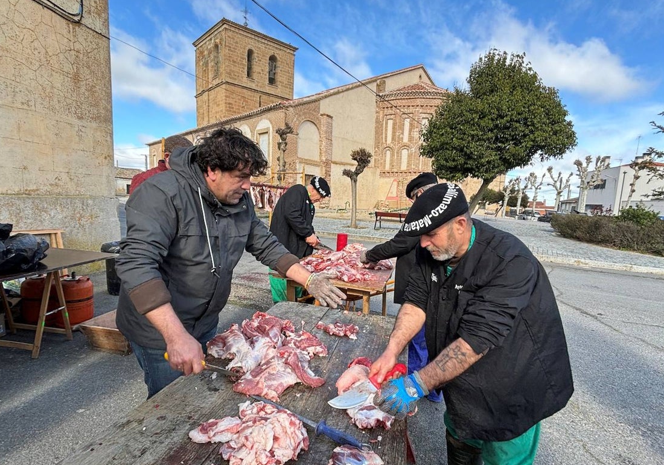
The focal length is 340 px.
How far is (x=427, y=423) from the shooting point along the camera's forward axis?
3.04 m

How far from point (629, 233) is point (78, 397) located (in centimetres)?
1636

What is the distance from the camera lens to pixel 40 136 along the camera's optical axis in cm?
559

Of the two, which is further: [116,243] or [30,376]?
[116,243]

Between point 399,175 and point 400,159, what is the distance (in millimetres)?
1548

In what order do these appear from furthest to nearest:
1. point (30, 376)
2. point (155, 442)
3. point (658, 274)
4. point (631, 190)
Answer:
point (631, 190), point (658, 274), point (30, 376), point (155, 442)

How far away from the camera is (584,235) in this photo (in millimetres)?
14820

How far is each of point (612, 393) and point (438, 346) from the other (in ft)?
9.76

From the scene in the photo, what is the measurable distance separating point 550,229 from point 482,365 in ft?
78.1

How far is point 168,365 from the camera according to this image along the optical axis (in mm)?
2034

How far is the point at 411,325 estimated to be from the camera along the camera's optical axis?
2.06 m

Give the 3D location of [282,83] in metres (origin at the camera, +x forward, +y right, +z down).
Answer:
(32.24, -4.84, -14.53)

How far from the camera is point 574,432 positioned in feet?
9.64

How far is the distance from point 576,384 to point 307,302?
11.2 ft

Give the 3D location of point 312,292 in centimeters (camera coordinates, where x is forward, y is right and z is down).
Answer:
(249, -15, 44)

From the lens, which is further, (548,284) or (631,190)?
(631,190)

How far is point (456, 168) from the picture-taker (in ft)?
45.8

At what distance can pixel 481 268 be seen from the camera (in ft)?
5.55

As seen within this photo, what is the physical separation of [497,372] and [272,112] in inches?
985

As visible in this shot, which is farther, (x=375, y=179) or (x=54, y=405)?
(x=375, y=179)

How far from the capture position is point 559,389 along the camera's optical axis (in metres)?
1.73

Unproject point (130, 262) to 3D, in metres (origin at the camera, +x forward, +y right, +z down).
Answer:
(1.64, -0.99, 0.14)

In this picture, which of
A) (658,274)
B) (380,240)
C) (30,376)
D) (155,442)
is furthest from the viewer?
(380,240)
